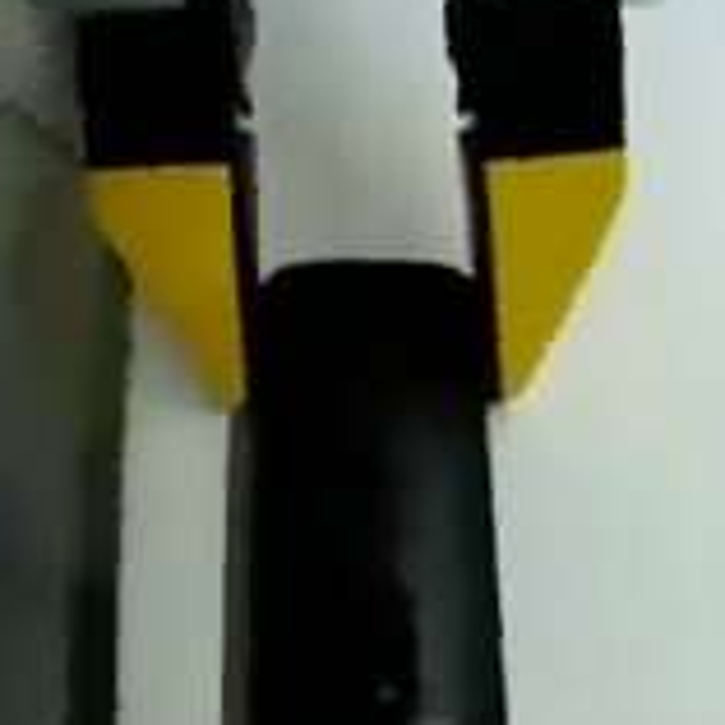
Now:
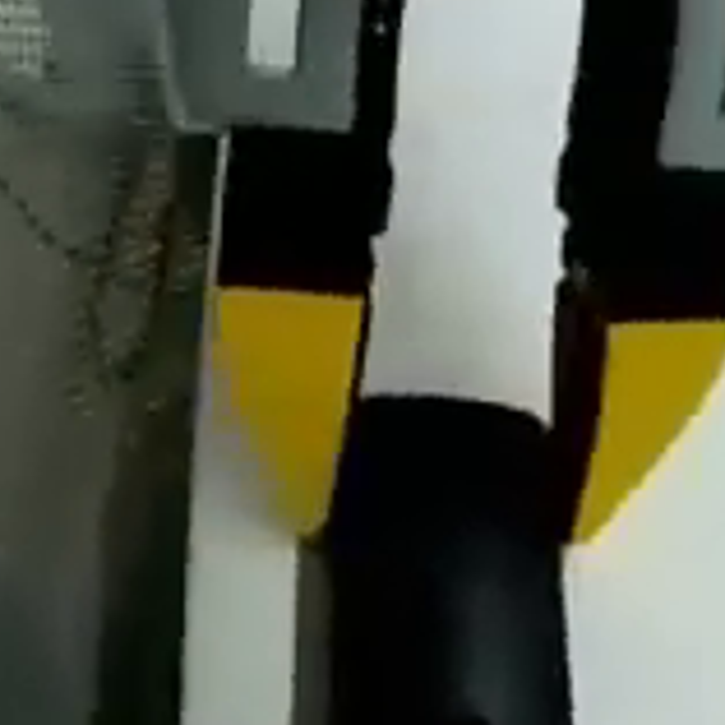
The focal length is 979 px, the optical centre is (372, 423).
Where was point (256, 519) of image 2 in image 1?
[190, 396]
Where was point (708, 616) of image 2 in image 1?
[651, 470]
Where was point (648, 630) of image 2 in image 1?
[584, 485]
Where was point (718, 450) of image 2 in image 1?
[666, 298]
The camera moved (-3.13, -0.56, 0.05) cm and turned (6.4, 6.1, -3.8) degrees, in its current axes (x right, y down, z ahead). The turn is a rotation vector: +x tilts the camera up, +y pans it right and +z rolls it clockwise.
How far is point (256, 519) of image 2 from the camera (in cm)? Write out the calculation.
Same point in image 1: (190, 396)
Lens distortion: small
Without the rotation = (190, 396) rotated by (-6.4, -6.1, 3.8) degrees = (78, 490)
Parallax in x = 78 - 256 = -178 px
Pixels from centre = 78 - 372 = -294 px
Depth = (focal length * move right - pixels from centre * move ahead) / parallax = (979 * (-3.13) - (-294) * 0.05) / (-178) = (-3064.27 - (-14.7)) / (-178) = -3049.57 / (-178) = 17.1 cm
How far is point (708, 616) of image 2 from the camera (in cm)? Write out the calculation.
Same point in image 1: (651, 470)
Lens distortion: too large to triangulate
Depth by eye ~ 16.7 cm
